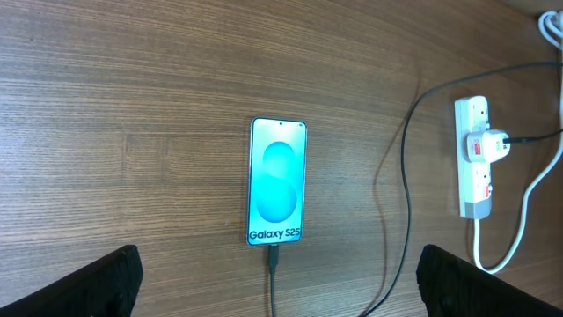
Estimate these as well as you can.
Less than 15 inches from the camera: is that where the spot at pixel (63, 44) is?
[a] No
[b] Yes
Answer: b
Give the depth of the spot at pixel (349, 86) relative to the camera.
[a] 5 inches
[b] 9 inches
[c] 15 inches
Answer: c
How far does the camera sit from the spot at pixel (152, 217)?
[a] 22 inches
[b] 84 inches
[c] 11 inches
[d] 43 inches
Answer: c
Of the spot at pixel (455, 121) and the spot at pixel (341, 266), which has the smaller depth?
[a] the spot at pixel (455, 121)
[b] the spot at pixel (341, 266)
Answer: b
